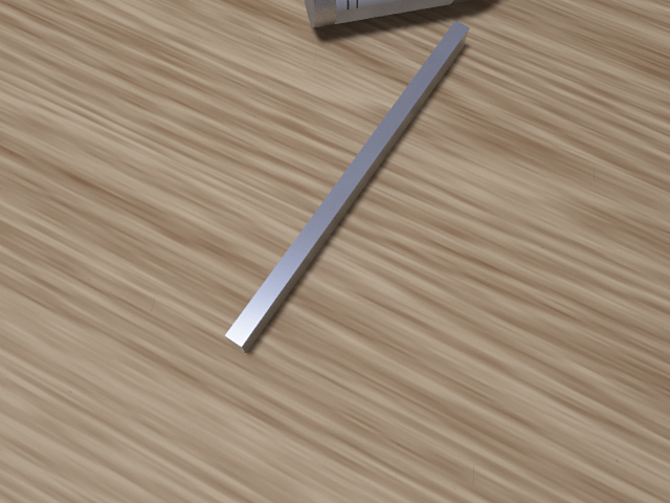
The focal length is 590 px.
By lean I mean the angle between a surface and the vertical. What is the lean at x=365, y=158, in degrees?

roughly 89 deg

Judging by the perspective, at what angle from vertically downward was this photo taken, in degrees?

roughly 21 deg

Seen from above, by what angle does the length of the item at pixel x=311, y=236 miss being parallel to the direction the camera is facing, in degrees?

roughly 31 deg

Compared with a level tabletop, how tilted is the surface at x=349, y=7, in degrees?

roughly 86 deg

